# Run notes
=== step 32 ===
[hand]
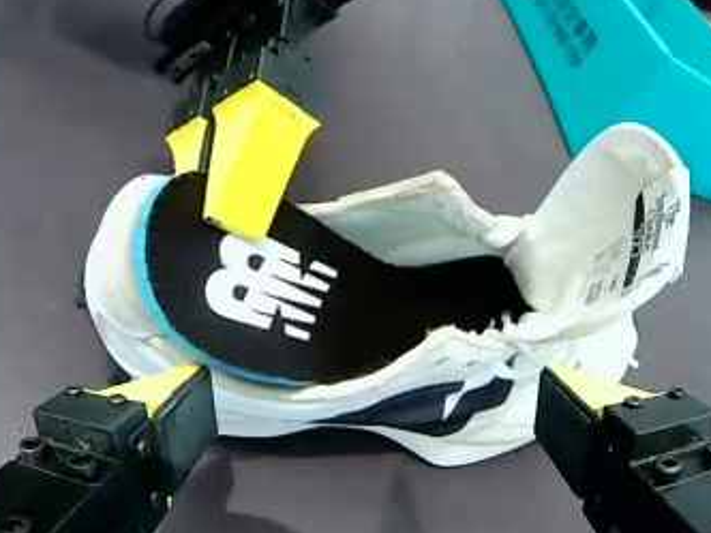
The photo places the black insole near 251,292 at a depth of 5.2 inches.
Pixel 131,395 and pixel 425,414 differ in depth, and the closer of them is pixel 131,395.
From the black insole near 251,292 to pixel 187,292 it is 0.8 inches.
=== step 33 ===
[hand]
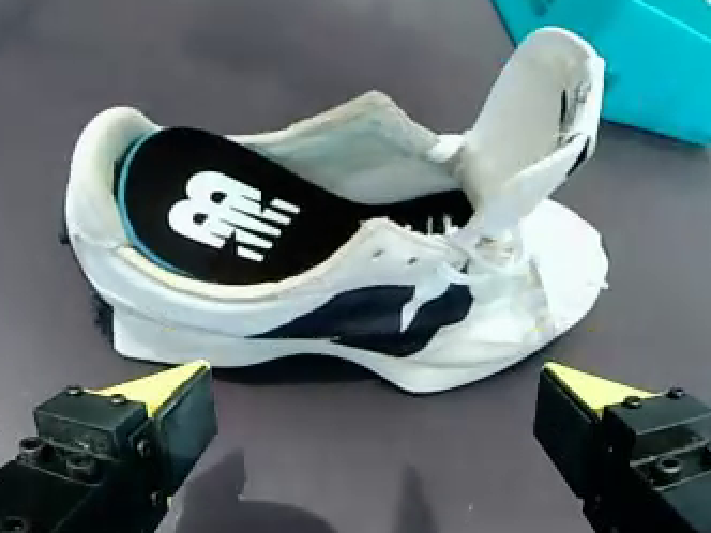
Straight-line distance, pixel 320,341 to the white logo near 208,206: 3.2 inches.
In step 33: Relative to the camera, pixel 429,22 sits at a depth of 15.7 inches.
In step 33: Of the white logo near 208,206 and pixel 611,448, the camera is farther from the white logo near 208,206.
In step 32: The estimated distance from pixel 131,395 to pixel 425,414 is 4.7 inches.
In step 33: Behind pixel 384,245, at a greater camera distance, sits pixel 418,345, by 2.3 inches.
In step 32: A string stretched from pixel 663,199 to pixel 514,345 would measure 2.8 inches.
